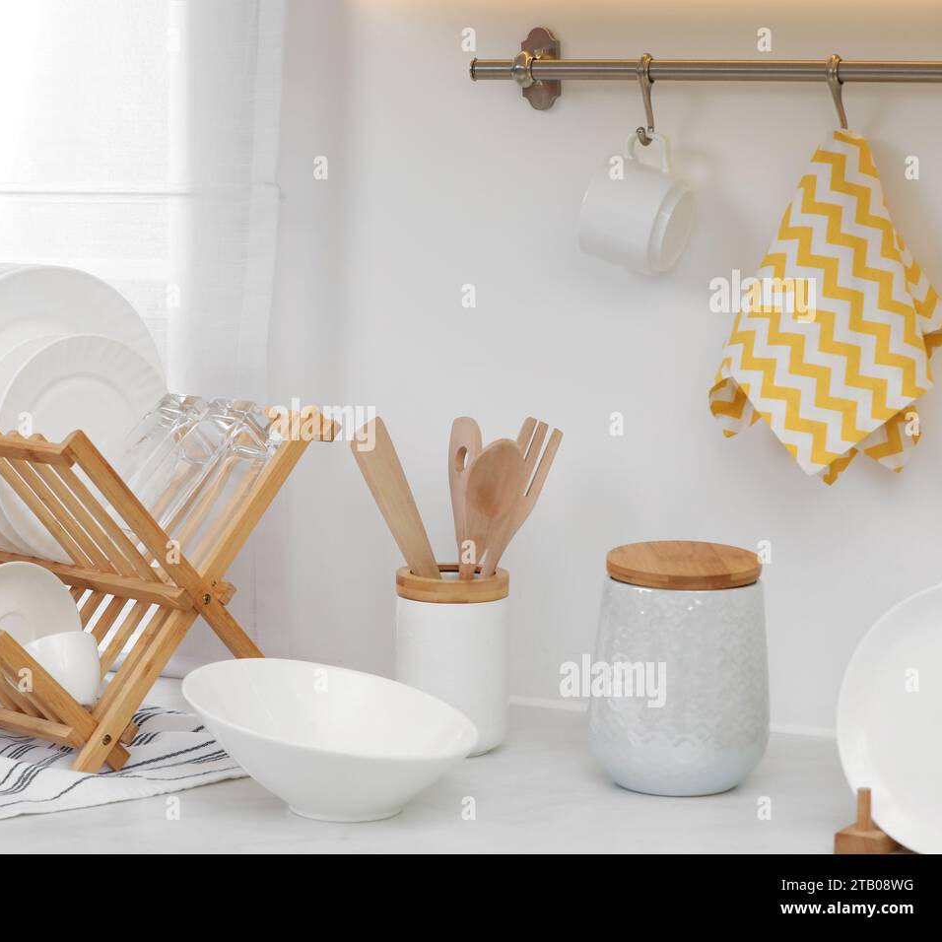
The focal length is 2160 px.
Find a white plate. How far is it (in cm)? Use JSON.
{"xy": [0, 333], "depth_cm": 185.0}
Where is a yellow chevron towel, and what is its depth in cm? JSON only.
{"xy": [835, 326], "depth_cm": 176.7}
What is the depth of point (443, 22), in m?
1.938
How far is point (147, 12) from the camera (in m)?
2.004
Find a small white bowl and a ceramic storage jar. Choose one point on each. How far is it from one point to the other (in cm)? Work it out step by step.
Small white bowl: pixel (330, 734), depth ≈ 175.3 cm
Ceramic storage jar: pixel (679, 669), depth ≈ 168.1 cm
Difference in the image plane ≈ 27.7 cm
Depth difference = 175.3 - 168.1 = 7.2 cm
Distance = √(difference in the image plane² + depth difference²) = √(27.7² + 7.2²) = 28.6 cm
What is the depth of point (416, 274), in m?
1.984
